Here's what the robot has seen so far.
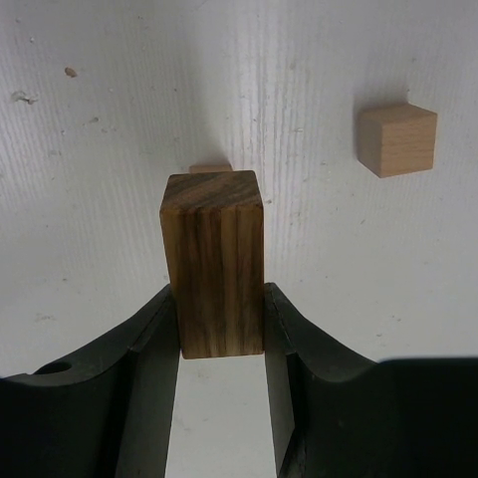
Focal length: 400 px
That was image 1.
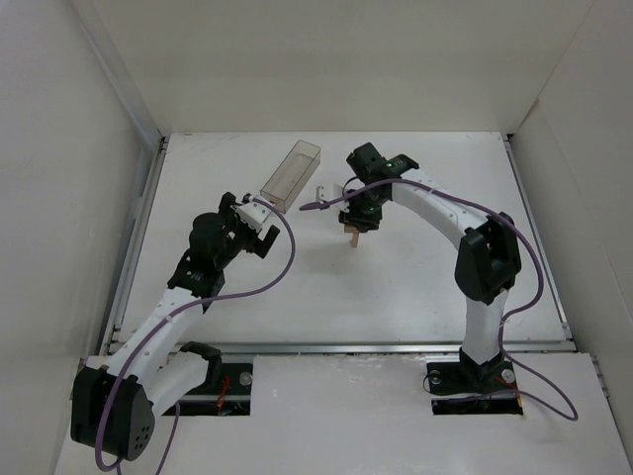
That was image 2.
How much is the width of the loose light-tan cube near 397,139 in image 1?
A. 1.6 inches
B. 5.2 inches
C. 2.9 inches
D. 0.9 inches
A. 1.6 inches
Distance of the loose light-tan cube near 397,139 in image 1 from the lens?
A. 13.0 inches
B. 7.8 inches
B. 7.8 inches
